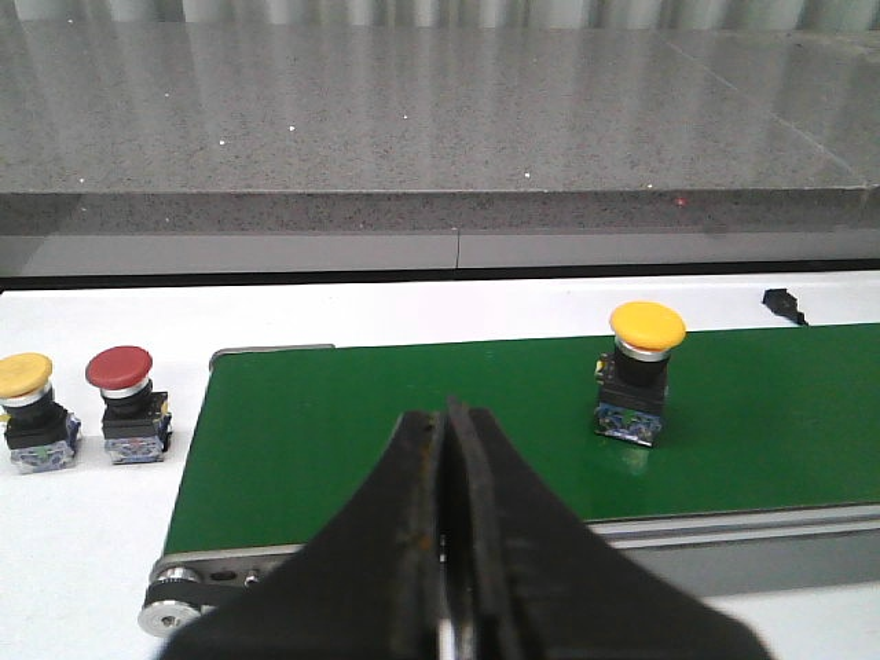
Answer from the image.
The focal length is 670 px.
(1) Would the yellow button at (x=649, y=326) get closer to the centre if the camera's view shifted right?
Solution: Yes.
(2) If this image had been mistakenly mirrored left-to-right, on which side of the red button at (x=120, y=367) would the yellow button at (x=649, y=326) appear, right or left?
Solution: Left.
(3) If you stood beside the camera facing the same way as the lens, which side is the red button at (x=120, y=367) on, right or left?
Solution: Left.
